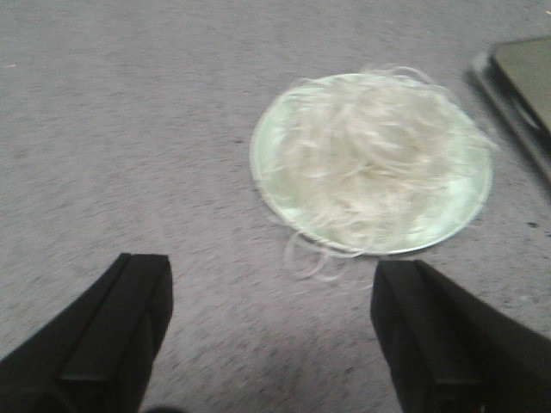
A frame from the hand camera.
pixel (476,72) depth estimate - 39.1 cm
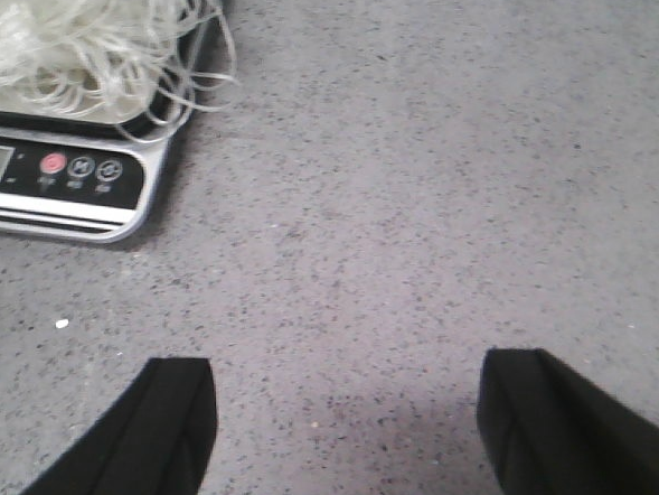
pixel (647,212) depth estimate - 29.8 cm
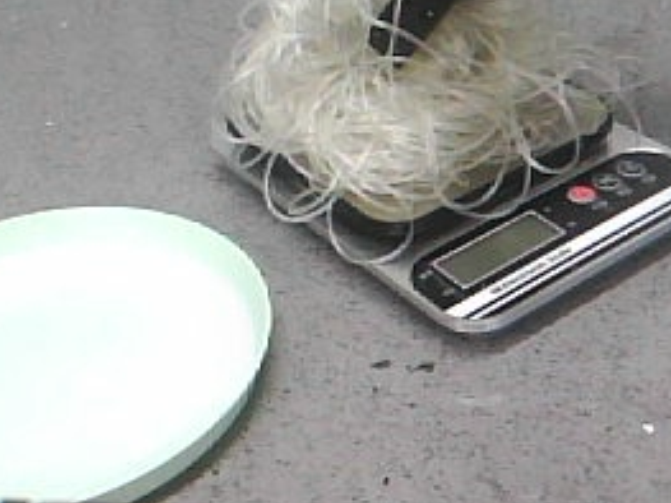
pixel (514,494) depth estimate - 42.2 cm
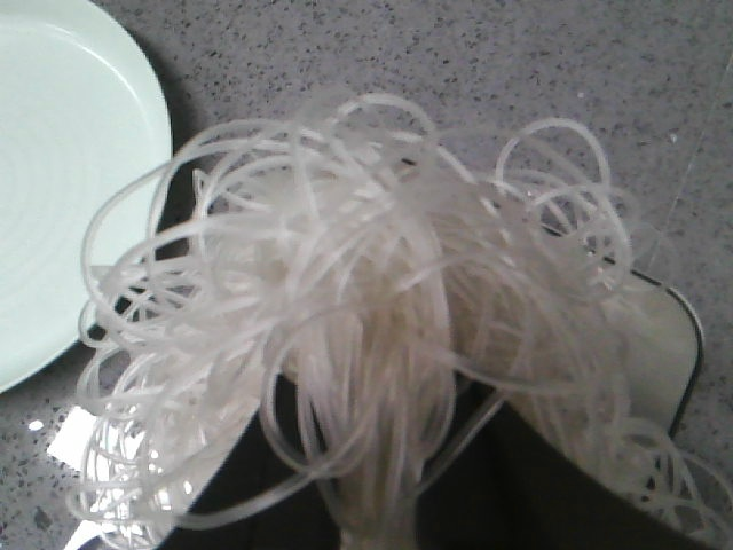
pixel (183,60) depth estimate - 24.5 cm
